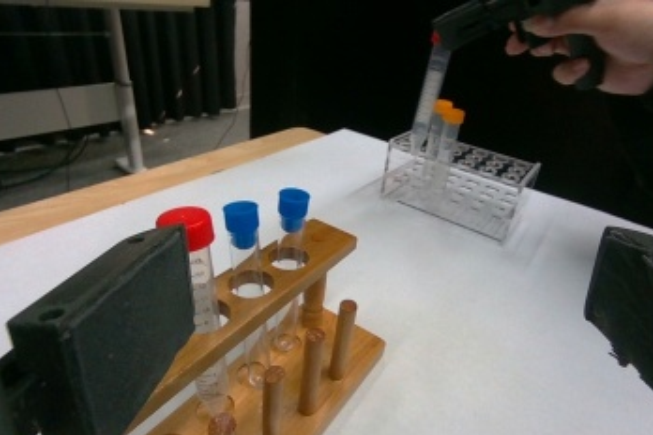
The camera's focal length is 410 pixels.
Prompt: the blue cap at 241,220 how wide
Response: 1.4 cm

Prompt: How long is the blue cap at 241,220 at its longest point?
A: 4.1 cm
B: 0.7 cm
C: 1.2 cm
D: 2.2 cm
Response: D

